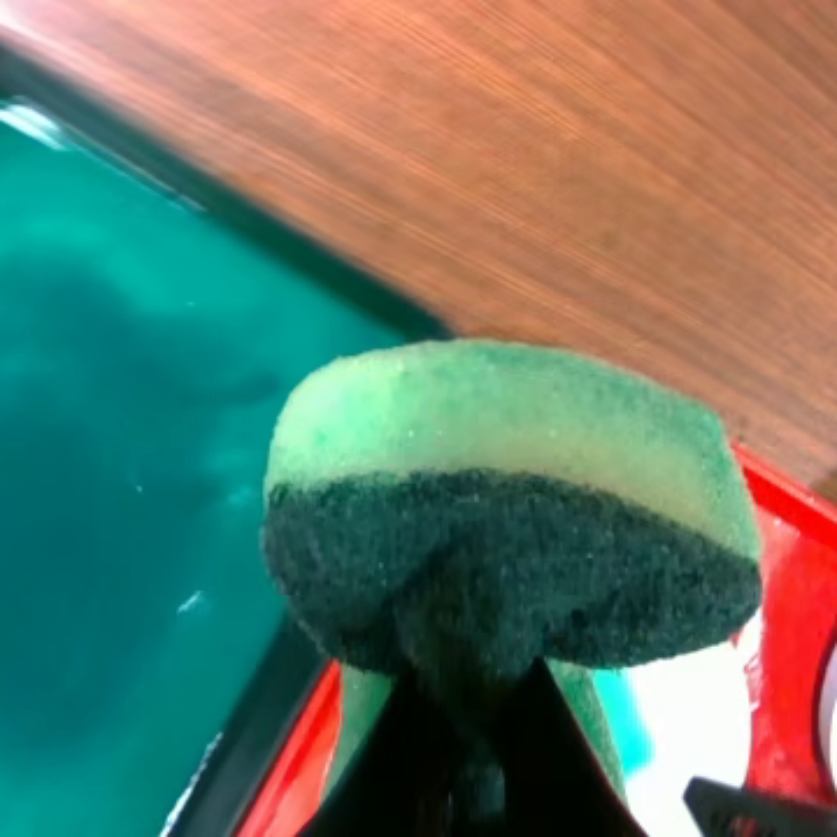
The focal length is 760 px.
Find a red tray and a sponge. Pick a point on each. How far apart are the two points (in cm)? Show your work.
Red tray: at (828, 556), depth: about 36.2 cm
Sponge: at (508, 526), depth: about 7.4 cm
Gap across the image: about 17.4 cm
Depth gap = 36.2 - 7.4 = 28.8 cm
Distance = sqrt(gap across the image^2 + depth gap^2) = sqrt(17.4^2 + 28.8^2) = 33.6 cm
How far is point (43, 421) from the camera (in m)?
0.244
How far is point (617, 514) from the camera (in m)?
0.074
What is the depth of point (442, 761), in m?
0.071
